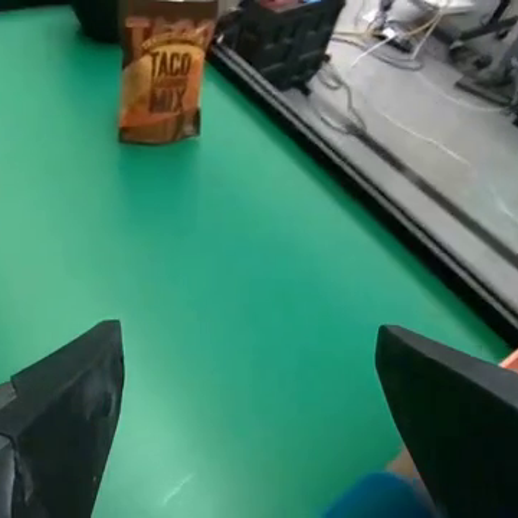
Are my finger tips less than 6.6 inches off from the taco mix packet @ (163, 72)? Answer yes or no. No.
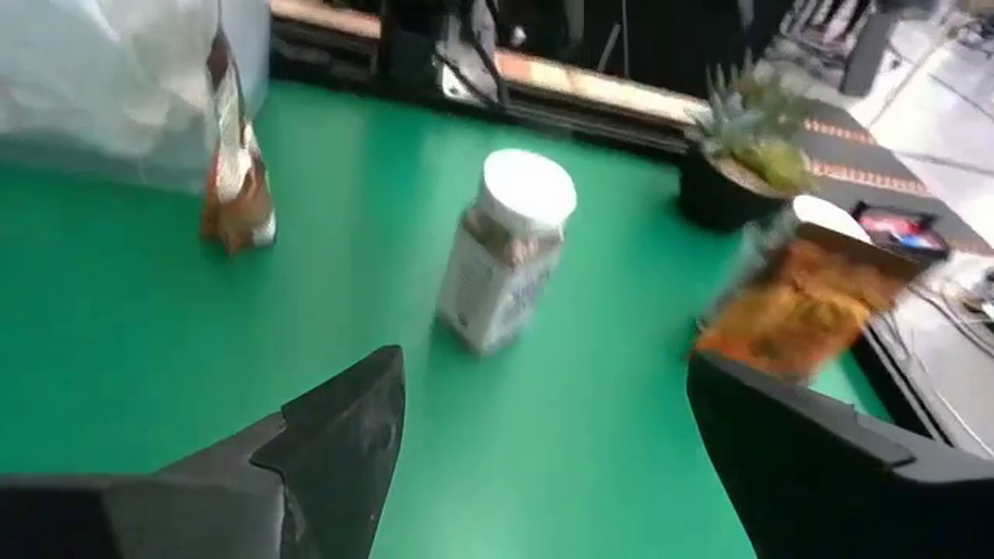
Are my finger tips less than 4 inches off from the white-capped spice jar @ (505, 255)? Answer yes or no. No.
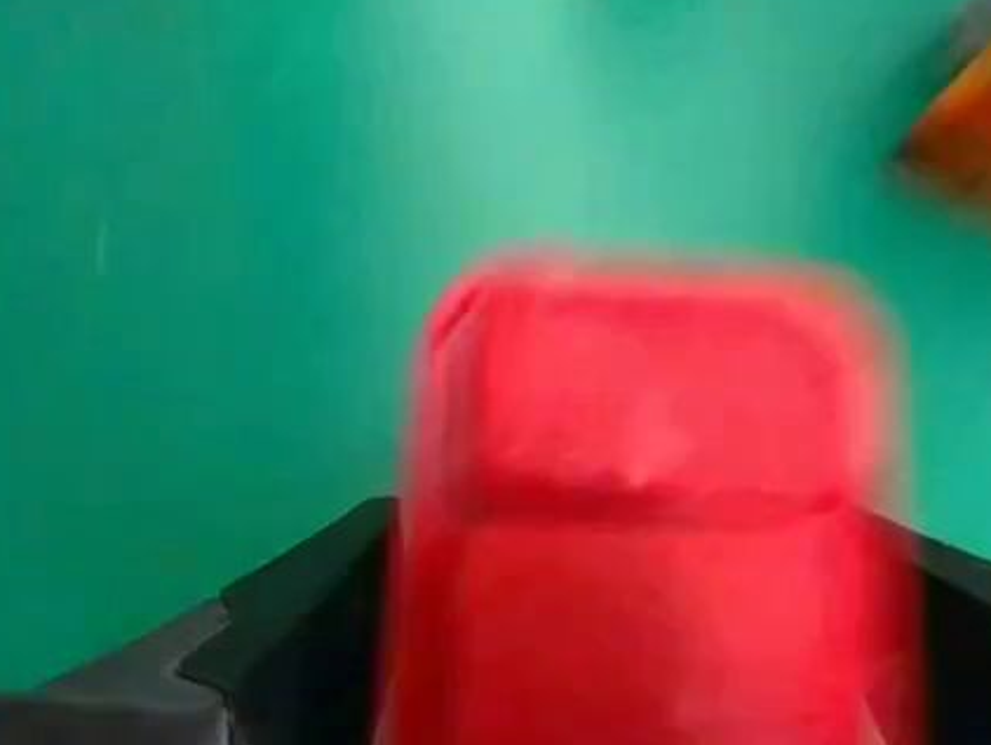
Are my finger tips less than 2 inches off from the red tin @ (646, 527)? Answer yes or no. Yes.
